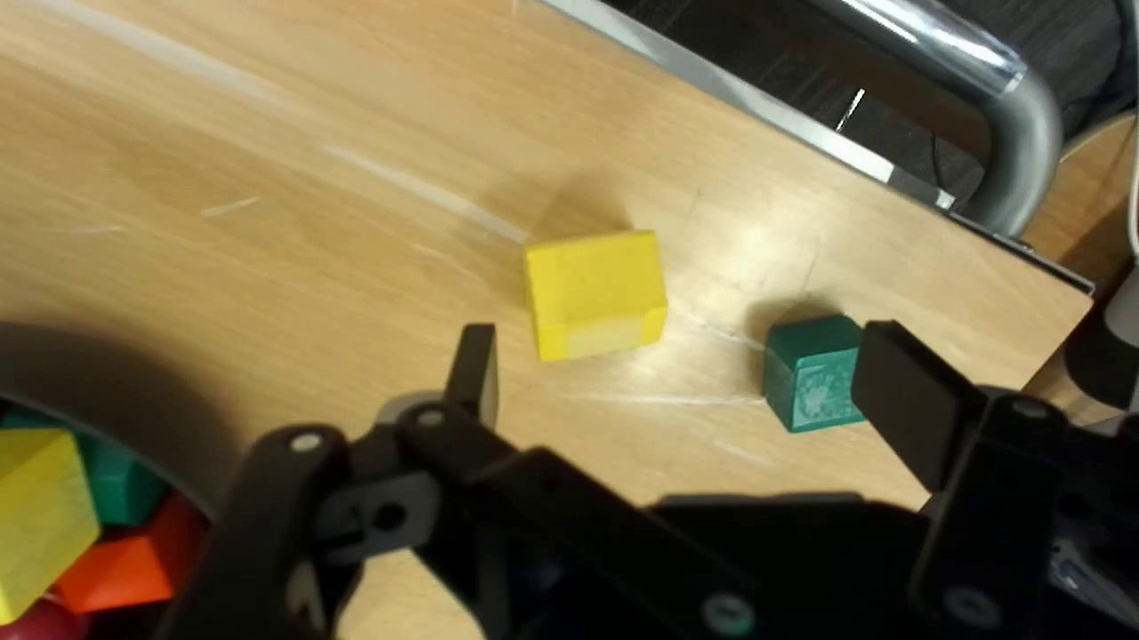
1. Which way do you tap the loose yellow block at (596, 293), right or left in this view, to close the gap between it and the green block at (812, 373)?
right
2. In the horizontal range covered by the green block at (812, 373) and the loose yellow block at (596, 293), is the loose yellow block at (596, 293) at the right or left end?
left
